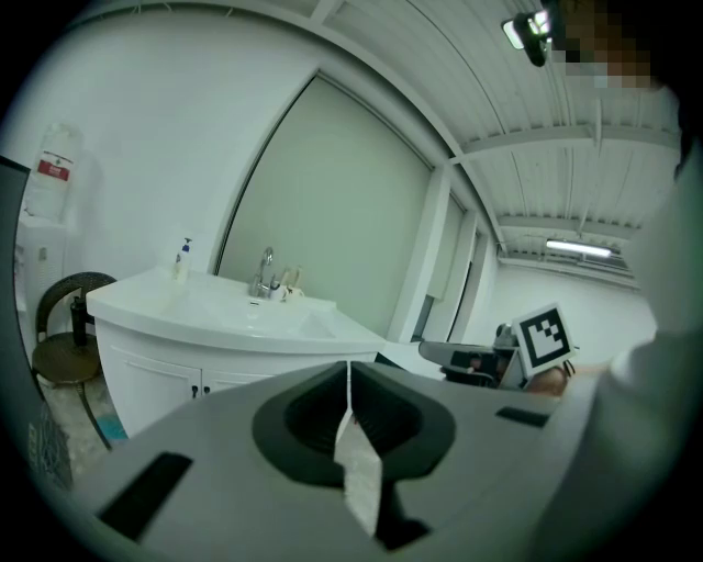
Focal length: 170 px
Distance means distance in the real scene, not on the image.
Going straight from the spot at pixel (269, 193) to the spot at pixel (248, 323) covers 747mm.
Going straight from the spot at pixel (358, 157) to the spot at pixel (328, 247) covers 781mm.
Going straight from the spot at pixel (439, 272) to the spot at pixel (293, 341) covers 2173mm.
